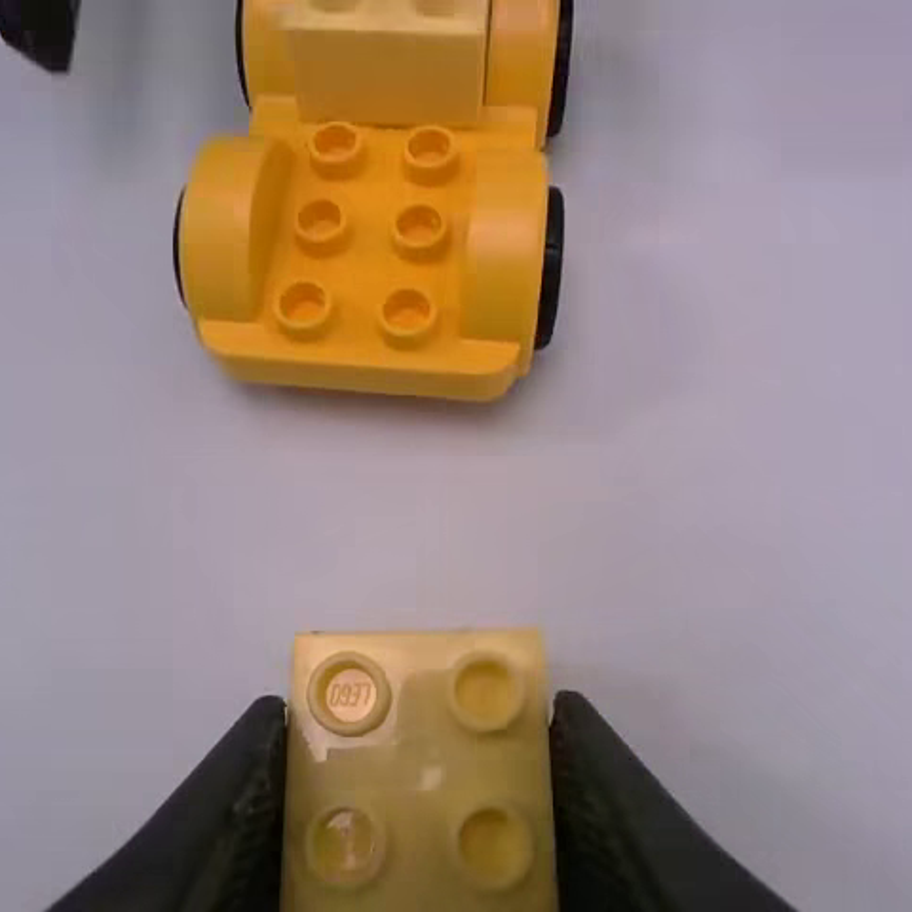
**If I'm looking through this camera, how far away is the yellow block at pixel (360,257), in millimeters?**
120 millimeters

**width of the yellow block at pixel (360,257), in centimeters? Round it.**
5 centimeters

